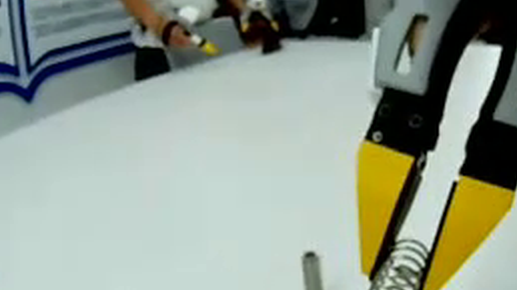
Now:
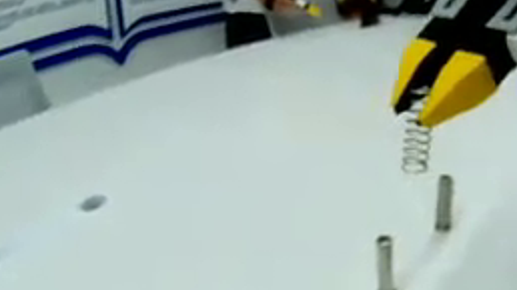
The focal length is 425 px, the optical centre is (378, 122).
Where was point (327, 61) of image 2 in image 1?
[221, 95]
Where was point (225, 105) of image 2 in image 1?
[109, 153]
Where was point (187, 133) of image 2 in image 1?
[67, 190]
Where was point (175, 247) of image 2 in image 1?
out of view
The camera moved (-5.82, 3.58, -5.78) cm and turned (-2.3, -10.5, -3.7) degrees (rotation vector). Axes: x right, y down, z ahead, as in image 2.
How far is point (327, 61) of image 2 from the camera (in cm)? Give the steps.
Match in image 1: (221, 95)
Lens distortion: too large to triangulate
Depth by eye ≈ 109.7 cm
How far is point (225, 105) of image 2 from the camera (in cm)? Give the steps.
Match in image 1: (109, 153)
Lens distortion: too large to triangulate
Depth by eye ≈ 78.4 cm
